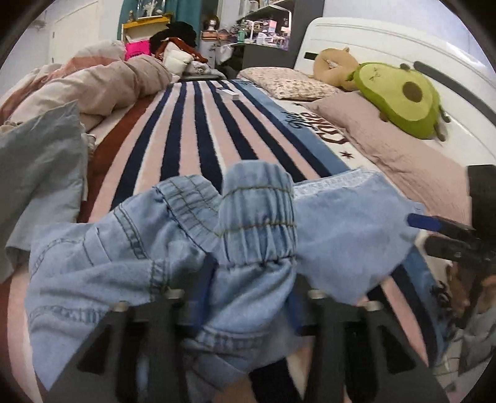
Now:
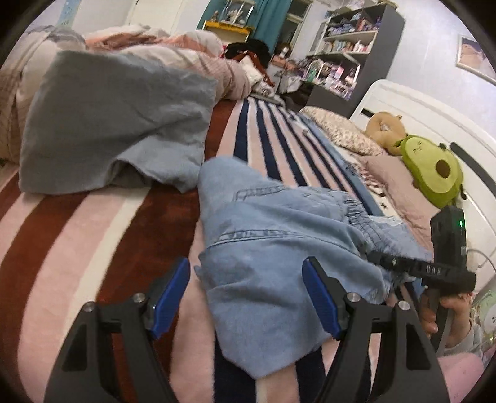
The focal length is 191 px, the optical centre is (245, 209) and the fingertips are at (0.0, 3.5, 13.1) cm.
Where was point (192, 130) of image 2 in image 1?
[65, 170]
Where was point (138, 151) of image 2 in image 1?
[18, 228]
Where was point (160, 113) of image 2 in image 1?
[29, 174]
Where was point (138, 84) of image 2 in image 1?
[2, 161]
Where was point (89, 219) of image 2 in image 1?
[15, 304]
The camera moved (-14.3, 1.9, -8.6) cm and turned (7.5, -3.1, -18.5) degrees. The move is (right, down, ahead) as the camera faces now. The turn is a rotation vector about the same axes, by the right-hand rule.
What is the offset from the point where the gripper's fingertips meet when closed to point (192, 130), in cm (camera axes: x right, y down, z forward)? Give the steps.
Match in image 1: (65, 170)
Lens distortion: too large to triangulate
Estimated depth: about 29.3 cm
Right of the camera: about -9.1 cm
Down from the camera: about -13.3 cm
Offset = (right, down, depth) - fingertips = (-9.1, -13.3, 29.3) - (0.0, 3.5, 13.1) = (-9.1, -16.8, 16.2) cm
Between the fingers? no
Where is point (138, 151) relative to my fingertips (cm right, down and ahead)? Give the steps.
Match in image 1: (18, 228)
Lens distortion: too large to triangulate
Estimated depth: about 20.3 cm
Right of the camera: about -13.4 cm
Down from the camera: about -7.2 cm
Offset = (right, down, depth) - fingertips = (-13.4, -7.2, 20.3) - (0.0, 3.5, 13.1) = (-13.4, -10.7, 7.2) cm
Between the fingers? no
